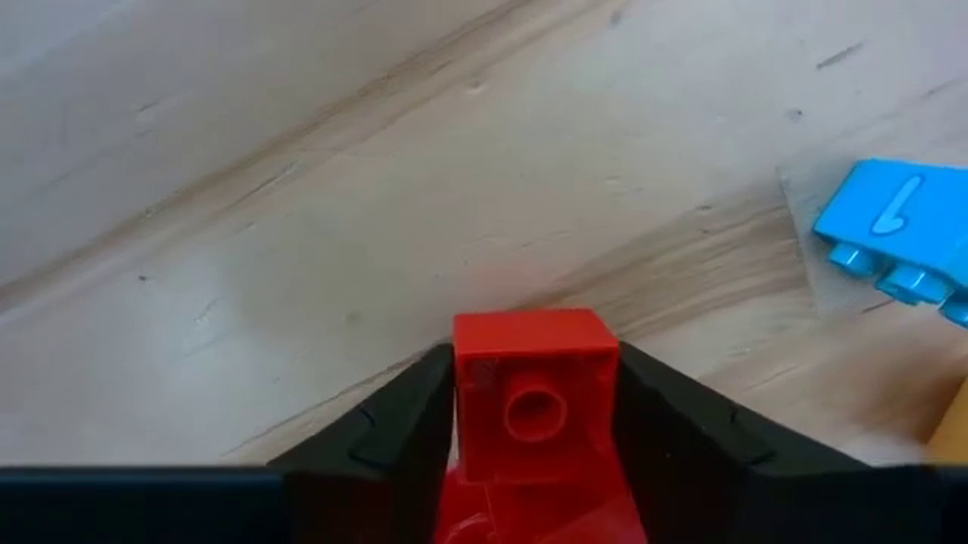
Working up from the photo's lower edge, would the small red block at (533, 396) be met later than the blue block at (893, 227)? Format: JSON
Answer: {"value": "no"}
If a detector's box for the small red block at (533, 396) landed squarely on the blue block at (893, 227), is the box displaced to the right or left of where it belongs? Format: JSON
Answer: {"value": "right"}
